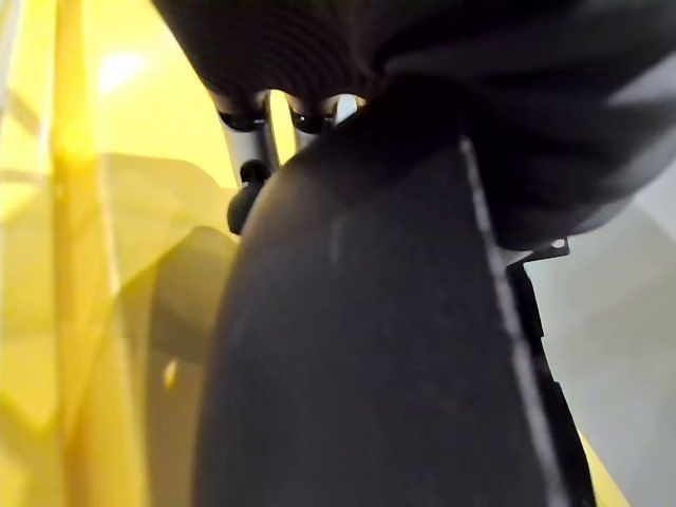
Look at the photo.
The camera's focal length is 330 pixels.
point <222, 249> further than 7 centimeters from cam
Yes or no? Answer: yes
Point <91, 419> from point <82, 149>, distance? Answer: 11.7 centimeters
distance camera point <342, 88> Answer: 7.8 centimeters
